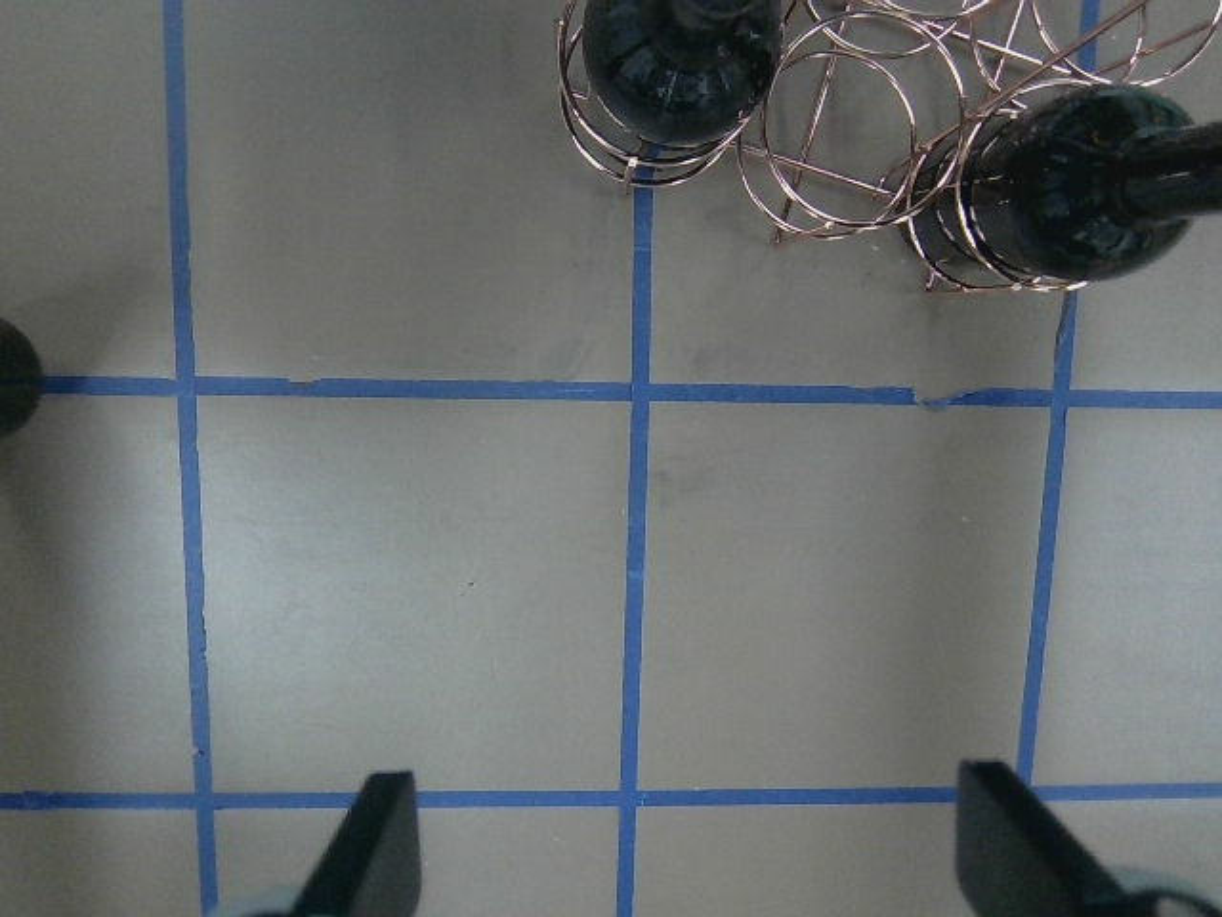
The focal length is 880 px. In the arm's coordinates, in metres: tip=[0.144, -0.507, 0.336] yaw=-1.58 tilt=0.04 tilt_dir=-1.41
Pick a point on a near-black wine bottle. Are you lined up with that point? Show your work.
Near-black wine bottle: at (680, 67)
Going straight down, the gripper lands at: (615, 512)
Error right in the picture ≈ 0.017 m
Error up in the picture ≈ 0.176 m
Picture right, in the arm's axes = (cos(yaw), sin(yaw)) = (cos(-1.58), sin(-1.58)) = (-0.009, -1.000)
Picture up, in the arm's axes = (-sin(yaw), cos(yaw)) = (1.000, -0.009)
Move = error right * picture right + error up * picture up = 0.017 * (-0.009, -1.000) + 0.176 * (1.000, -0.009) = (0.176, -0.019) m
Target = tip + move = (0.144, -0.507) + (0.176, -0.019) = (0.320, -0.526) m
Length of the move = sqrt(0.176^2 + (-0.019)^2) = 0.177 m
Lined up (within 0.02 m)? 0.177 >= 0.02, so no
